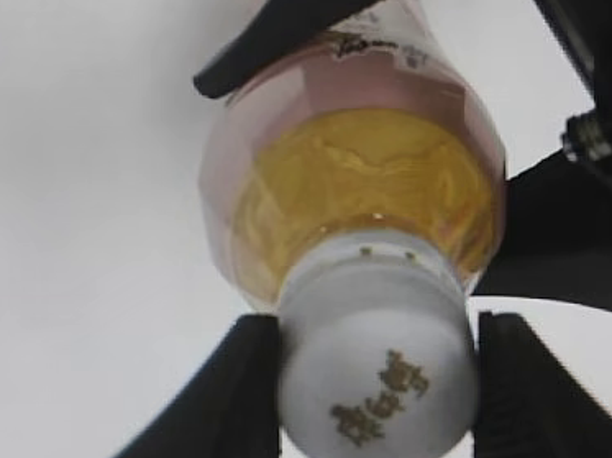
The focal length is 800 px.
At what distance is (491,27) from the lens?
36.0 centimetres

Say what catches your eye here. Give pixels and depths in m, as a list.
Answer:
- cap (378,388): 0.103 m

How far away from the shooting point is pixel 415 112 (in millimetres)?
134

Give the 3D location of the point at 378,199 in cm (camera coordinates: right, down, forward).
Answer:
(1.1, -0.5, 12.6)

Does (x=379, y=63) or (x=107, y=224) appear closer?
(x=379, y=63)

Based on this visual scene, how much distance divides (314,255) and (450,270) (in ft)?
0.067

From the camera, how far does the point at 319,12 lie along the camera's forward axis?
149mm

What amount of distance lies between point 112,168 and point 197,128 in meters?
0.036

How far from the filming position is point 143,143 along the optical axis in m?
0.326

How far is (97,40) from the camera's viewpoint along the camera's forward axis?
303 mm

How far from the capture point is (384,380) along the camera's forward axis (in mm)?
102

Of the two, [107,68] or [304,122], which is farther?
[107,68]

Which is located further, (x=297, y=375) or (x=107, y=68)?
(x=107, y=68)

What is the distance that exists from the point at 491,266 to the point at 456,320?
0.228ft

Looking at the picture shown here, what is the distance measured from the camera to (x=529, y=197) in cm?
17.1

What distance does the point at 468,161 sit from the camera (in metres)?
0.134

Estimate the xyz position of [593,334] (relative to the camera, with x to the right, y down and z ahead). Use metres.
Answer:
(0.172, 0.063, 0.470)
